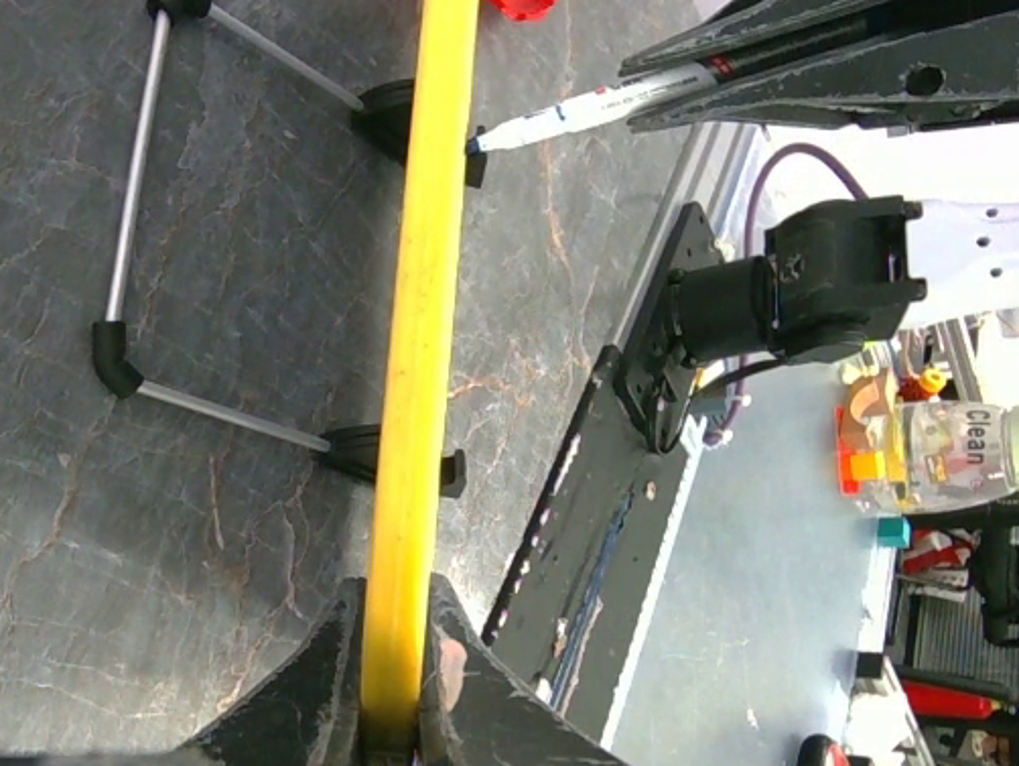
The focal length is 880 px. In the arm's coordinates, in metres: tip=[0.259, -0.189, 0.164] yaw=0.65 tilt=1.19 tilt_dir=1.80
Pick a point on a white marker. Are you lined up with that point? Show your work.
White marker: pixel (612, 104)
Where the gripper would land, going straight down: (13, 599)
Offset right in the picture ≈ 0.119 m
Offset up in the picture ≈ 0.148 m
Picture right, in the arm's axes = (cos(yaw), sin(yaw)) = (cos(0.65), sin(0.65)) = (0.796, 0.605)
Picture up, in the arm's axes = (-sin(yaw), cos(yaw)) = (-0.605, 0.796)
Move = offset right × picture right + offset up × picture up = 0.119 × (0.796, 0.605) + 0.148 × (-0.605, 0.796) = (0.005, 0.190) m
Target = tip + move = (0.259, -0.189) + (0.005, 0.190) = (0.264, 0.001) m
Distance to move = √(0.005² + 0.190²) = 0.190 m
Lined up (within 0.02 m)? 0.190 ≥ 0.02, so no
